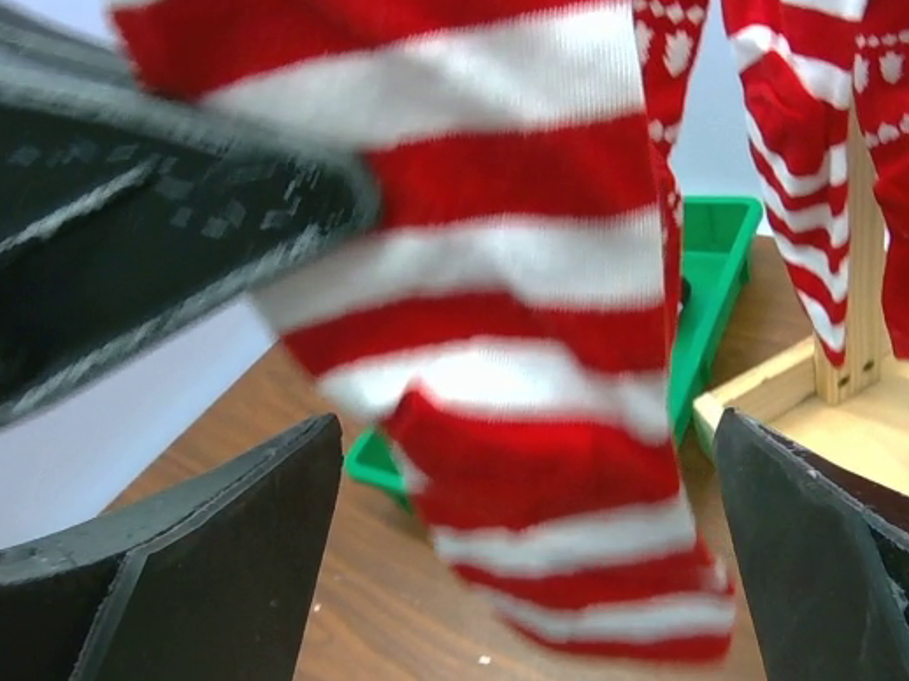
Guess how far the red-and-white striped sock at (457, 46) is from the lens.
Answer: 100 mm
Need the left-right offset of the red-and-white striped sock at (457, 46) wrt the fingertips.
Answer: 9 mm to the left
